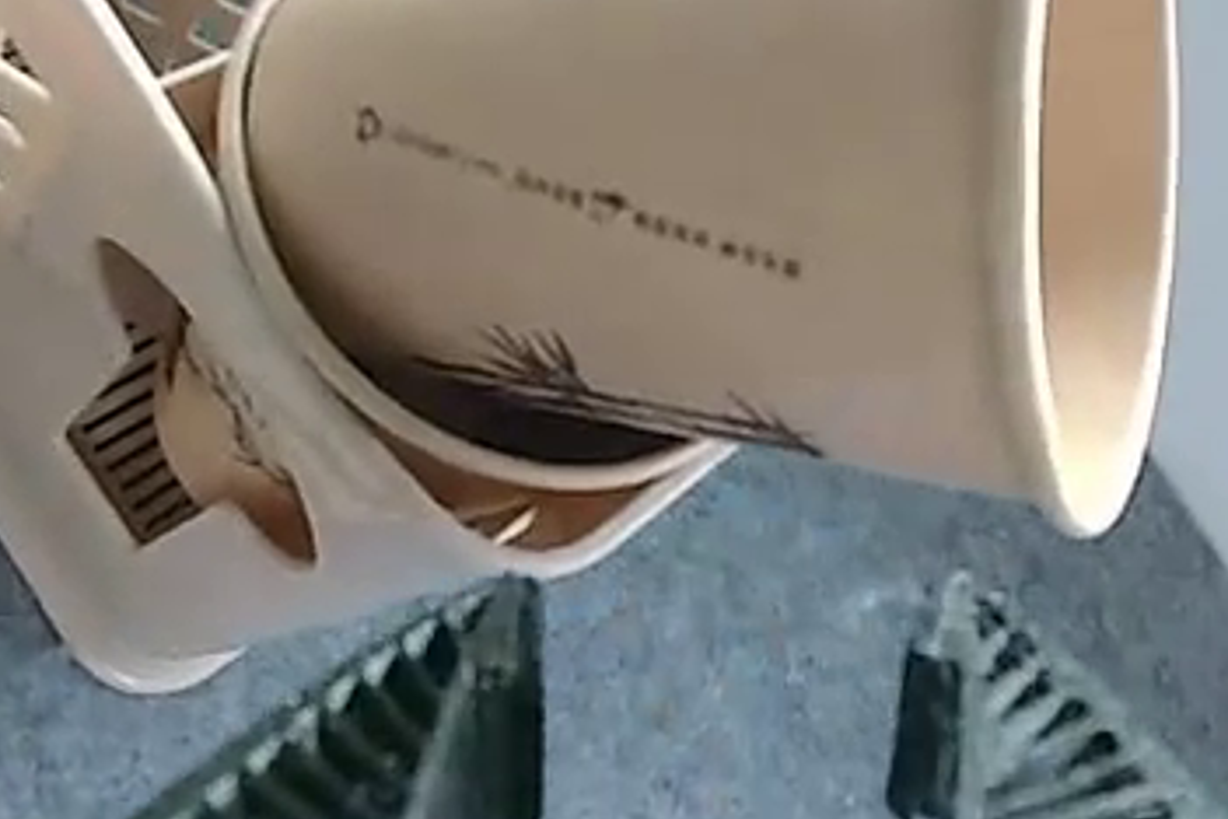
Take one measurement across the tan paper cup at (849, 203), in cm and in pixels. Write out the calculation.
Real size ≈ 9.4 cm
Edges: (326, 332), (1175, 123)
Size in pixels = √((1175 − 326)² + (332 − 123)²) = 874 px
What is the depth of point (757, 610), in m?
0.382
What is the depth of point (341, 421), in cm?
16.9
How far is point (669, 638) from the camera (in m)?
0.366
